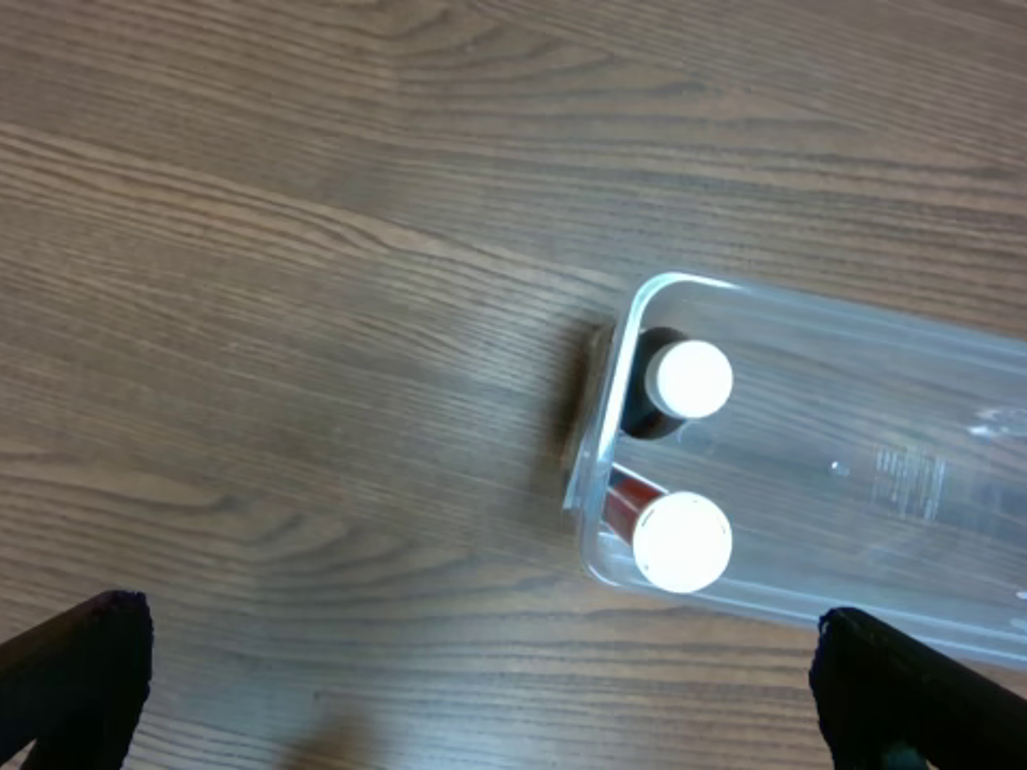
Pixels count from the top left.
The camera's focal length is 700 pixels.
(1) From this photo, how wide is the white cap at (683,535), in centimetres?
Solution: approx. 3.5 cm
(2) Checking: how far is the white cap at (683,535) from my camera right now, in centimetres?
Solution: approx. 23.6 cm
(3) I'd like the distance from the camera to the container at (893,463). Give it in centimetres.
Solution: approx. 38.6 cm
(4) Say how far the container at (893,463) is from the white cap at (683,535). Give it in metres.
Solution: approx. 0.221 m
